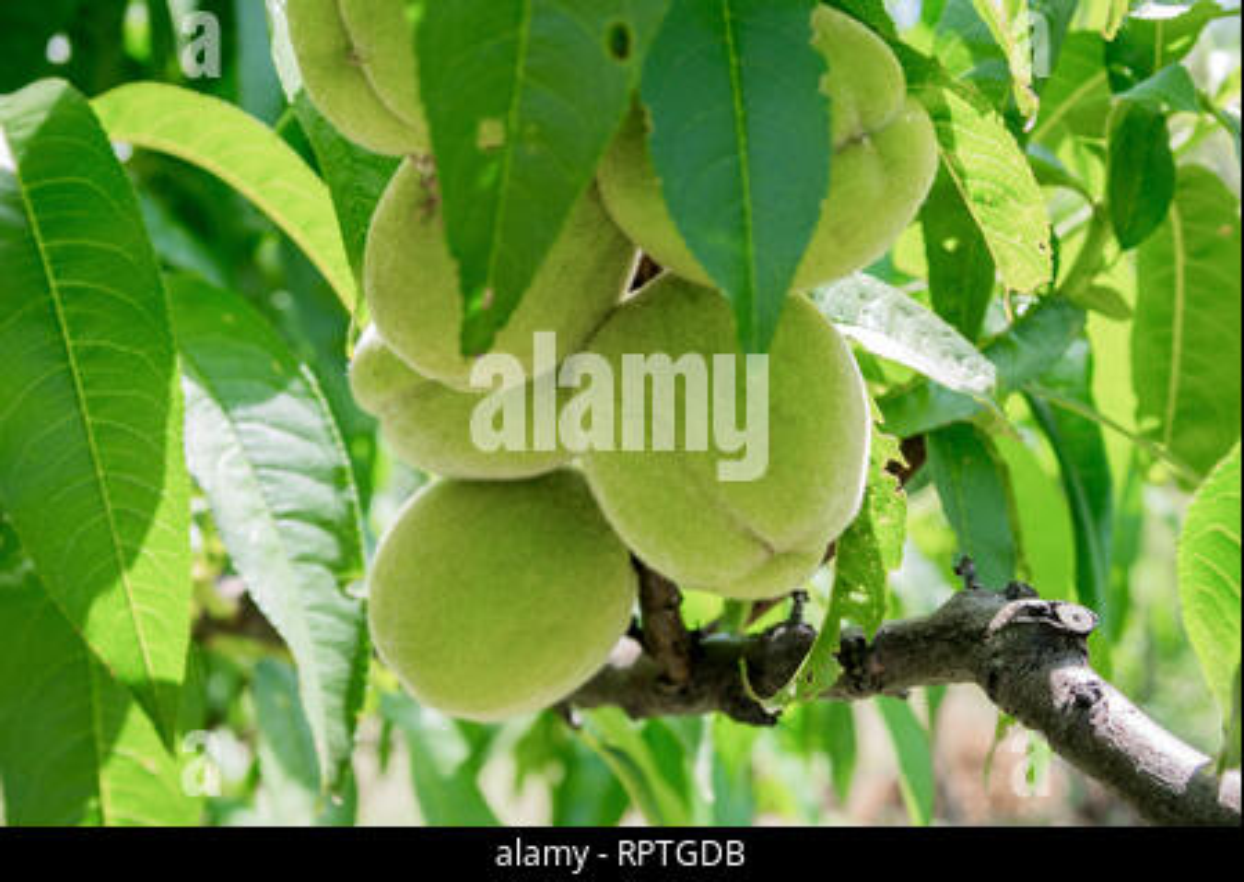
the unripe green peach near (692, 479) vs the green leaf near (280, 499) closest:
The unripe green peach
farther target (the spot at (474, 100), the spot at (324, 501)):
The spot at (324, 501)
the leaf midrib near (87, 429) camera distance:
378 mm
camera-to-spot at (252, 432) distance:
433 mm
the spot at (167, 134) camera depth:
452 mm
